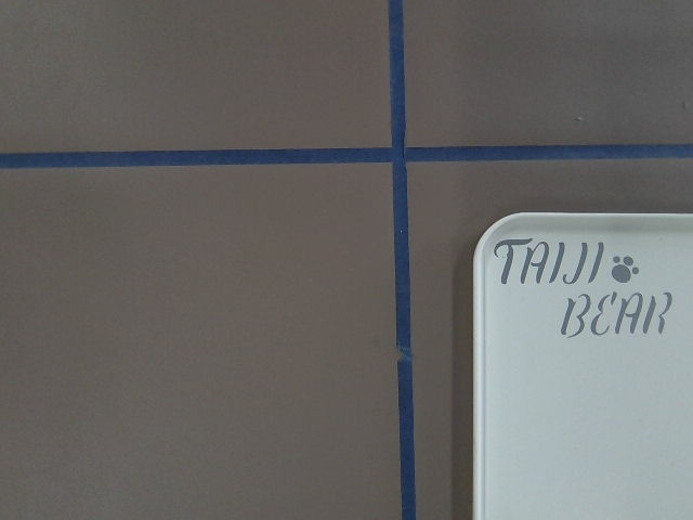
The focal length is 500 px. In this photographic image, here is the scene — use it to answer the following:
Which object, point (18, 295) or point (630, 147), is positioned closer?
point (18, 295)

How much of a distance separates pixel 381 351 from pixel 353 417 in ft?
0.160

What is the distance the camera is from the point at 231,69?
0.336 m

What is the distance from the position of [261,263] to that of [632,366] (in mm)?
269

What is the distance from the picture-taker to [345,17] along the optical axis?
13.40 inches

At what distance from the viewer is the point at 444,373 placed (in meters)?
0.347

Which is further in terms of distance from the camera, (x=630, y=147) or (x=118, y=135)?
(x=630, y=147)

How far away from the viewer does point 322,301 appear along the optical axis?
0.342 m

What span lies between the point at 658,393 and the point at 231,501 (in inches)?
12.07

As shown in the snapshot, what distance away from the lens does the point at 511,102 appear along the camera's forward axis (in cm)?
34.8

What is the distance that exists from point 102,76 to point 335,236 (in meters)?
0.186

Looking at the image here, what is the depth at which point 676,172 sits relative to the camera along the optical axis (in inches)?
14.03

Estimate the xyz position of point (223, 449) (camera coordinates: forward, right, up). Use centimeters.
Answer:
(33.9, -8.3, -12.5)

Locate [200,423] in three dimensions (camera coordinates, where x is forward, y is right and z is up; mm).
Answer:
(337, -98, -107)

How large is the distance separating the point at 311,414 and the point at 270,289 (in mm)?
89

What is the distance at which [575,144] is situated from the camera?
351 mm

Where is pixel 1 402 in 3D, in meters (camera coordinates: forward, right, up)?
(0.329, -0.227, -0.092)

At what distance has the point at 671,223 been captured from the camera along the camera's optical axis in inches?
13.85

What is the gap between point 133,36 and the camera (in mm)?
332

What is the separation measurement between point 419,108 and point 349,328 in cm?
15.8
